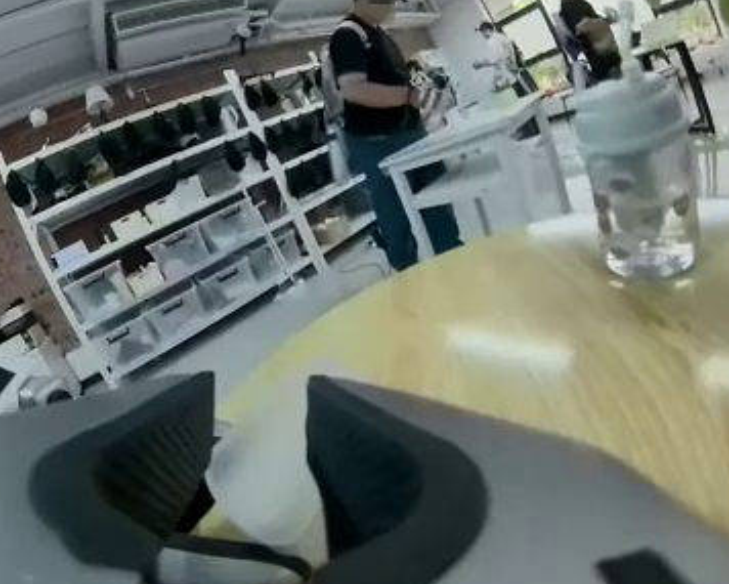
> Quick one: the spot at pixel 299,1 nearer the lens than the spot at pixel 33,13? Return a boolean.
False
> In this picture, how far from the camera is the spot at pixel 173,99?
It's about 2.13m away.
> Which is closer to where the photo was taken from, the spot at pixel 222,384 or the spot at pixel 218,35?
Going with the spot at pixel 222,384.
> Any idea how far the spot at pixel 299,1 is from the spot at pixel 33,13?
Best guess: 2.96m.
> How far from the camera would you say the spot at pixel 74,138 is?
Estimated at 1.31m.
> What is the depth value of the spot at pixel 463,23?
It's roughly 4.13m from the lens.
